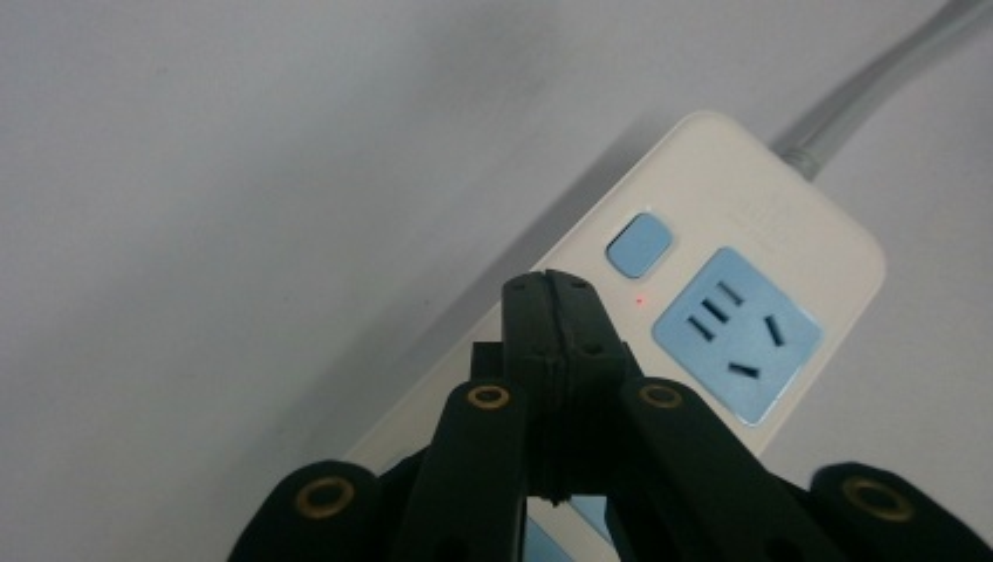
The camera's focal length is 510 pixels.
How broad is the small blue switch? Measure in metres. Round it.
0.01

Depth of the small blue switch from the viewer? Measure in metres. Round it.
0.13

